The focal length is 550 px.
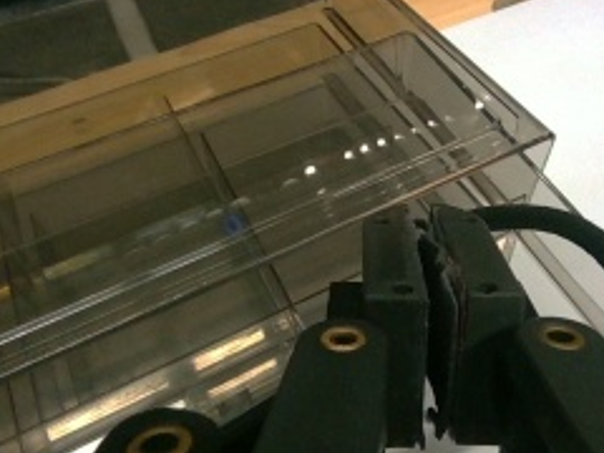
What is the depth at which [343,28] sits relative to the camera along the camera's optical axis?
22.6cm

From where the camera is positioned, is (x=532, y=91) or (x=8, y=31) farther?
(x=532, y=91)

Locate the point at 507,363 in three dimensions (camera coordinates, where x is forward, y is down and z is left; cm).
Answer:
(7.3, 1.9, -2.9)

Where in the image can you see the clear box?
(147,222)

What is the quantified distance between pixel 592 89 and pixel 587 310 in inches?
5.85

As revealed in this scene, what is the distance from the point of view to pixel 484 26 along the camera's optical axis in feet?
1.13

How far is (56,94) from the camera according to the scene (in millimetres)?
216

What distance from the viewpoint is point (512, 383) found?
7.1 cm

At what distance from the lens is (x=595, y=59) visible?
316 mm

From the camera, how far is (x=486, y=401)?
0.08 m

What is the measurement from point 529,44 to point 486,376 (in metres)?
0.31

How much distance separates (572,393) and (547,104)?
10.87 inches

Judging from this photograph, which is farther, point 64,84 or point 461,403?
point 64,84

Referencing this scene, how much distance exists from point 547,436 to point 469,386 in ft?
0.06

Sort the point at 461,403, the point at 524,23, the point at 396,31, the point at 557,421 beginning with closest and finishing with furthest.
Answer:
the point at 557,421 → the point at 461,403 → the point at 396,31 → the point at 524,23

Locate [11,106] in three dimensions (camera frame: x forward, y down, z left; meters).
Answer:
(0.212, -0.043, 0.104)

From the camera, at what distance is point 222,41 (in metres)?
0.23

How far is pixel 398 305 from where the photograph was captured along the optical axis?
3.04 inches
